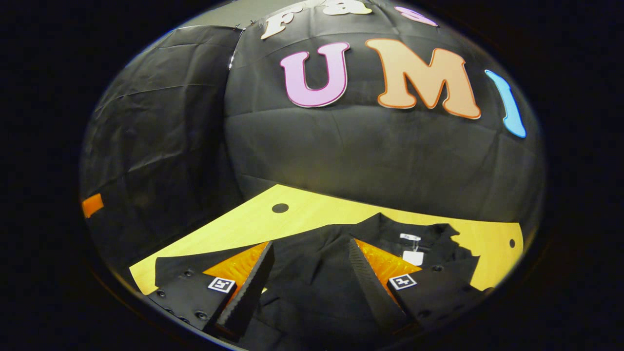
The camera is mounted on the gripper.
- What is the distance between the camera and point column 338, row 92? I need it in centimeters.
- 43.4 centimetres
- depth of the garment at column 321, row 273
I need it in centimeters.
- 25.3 centimetres
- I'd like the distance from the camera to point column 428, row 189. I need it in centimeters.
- 41.1 centimetres
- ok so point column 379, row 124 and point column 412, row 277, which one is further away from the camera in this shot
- Point column 379, row 124
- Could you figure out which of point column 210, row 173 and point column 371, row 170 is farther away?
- Point column 210, row 173
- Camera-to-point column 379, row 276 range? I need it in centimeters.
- 7.9 centimetres
